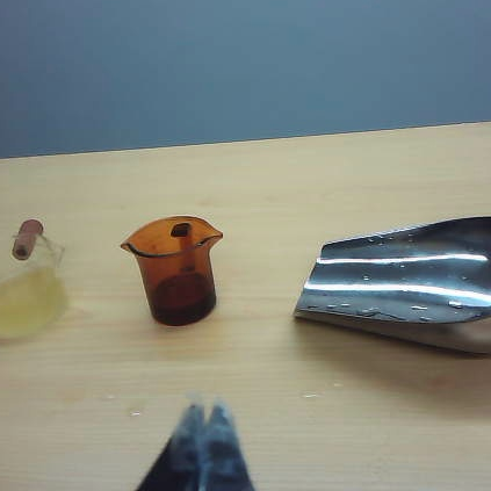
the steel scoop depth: 35.9cm.
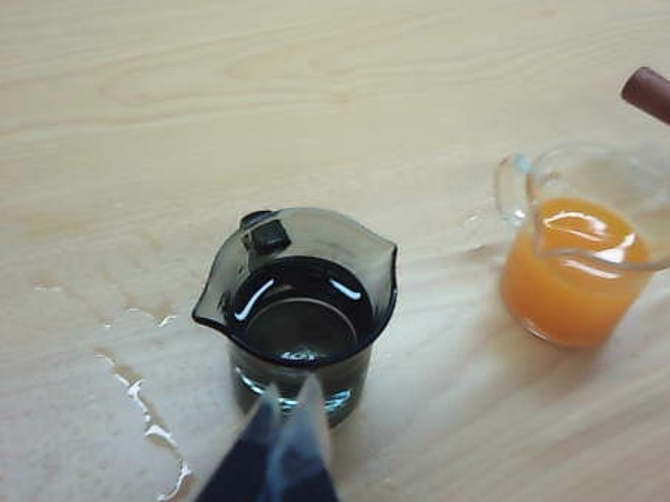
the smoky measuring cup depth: 23.7cm.
